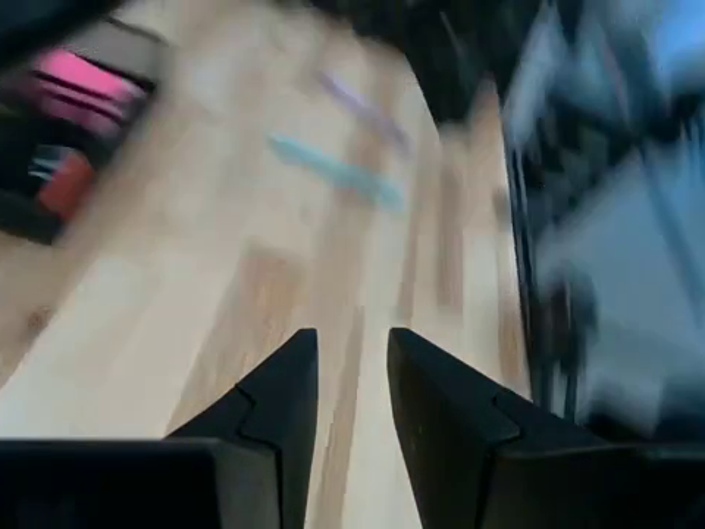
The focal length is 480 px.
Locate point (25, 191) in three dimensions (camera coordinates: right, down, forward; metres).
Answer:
(-0.212, -0.047, 0.291)

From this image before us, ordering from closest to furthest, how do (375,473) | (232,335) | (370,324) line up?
(375,473) < (232,335) < (370,324)

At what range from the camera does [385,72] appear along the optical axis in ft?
1.974

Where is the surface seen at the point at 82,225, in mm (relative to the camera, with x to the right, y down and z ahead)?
(-186, -27, 312)

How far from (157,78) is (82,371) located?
29.6 cm

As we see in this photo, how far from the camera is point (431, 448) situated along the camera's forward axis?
79mm

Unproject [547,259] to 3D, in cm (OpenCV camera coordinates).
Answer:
(18.2, -0.5, 46.4)

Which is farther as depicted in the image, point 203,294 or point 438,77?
point 438,77

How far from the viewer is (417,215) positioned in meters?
0.444

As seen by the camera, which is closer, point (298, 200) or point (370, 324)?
point (370, 324)

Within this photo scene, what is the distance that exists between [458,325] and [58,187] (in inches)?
12.04

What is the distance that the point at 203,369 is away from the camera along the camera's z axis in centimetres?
28.1

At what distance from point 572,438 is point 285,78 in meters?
0.518

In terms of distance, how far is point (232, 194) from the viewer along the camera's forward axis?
1.245 ft

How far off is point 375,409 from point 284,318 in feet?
0.279

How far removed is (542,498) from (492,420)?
0.62 inches

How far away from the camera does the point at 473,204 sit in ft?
1.590

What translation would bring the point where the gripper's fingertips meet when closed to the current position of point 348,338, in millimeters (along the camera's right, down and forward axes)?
(-4, 31, 222)

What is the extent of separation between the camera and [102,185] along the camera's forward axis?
13.37 inches

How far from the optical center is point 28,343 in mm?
253

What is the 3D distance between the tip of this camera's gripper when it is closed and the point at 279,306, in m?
0.225

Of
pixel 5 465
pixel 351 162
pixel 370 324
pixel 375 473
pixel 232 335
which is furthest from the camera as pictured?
pixel 351 162

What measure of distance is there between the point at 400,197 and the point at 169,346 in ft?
0.842

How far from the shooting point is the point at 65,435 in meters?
0.232

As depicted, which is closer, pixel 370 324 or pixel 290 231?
pixel 370 324

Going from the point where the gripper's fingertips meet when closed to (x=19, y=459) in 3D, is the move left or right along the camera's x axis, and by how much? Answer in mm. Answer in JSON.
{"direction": "left", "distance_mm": 25}

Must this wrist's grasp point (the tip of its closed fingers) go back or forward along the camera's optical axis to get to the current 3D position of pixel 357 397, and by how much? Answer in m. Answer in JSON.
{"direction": "forward", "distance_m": 0.196}
